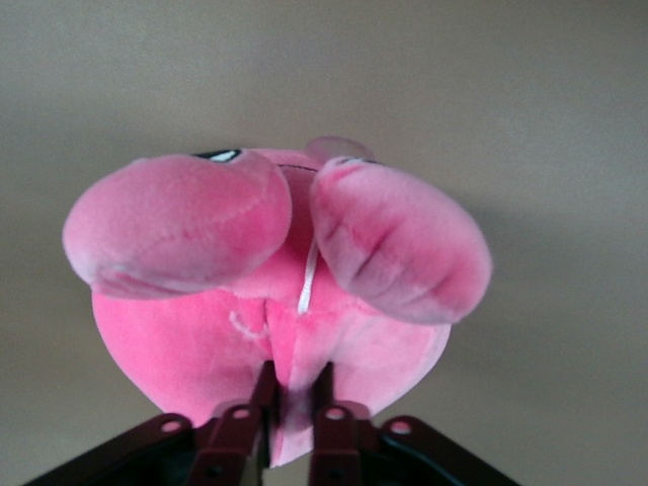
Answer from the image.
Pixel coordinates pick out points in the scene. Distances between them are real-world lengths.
Tell me the distance between the spot at pixel (572,110) and the spot at pixel (58,83). -> about 0.323 m
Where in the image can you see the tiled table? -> I can't find the tiled table in this picture.
Point to the toy. -> (274,263)
